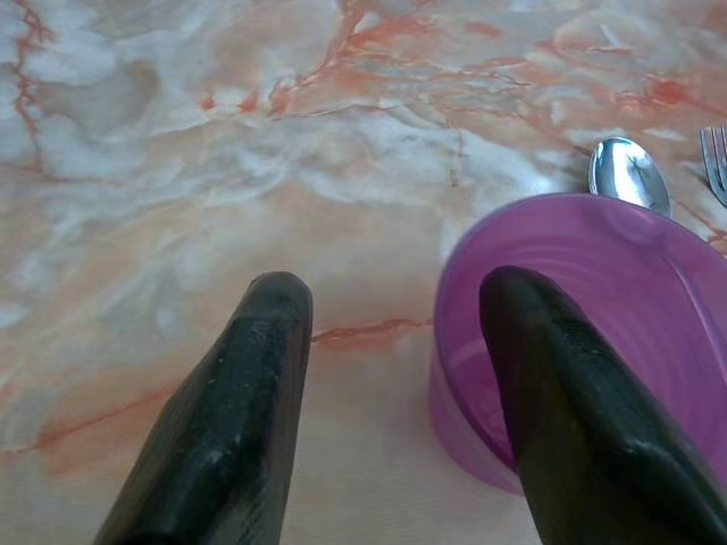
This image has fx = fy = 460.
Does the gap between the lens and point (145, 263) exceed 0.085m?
Yes.
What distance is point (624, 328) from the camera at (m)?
0.131m.
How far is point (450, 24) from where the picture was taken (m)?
0.324m.
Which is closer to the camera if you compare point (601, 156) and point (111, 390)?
Point (111, 390).
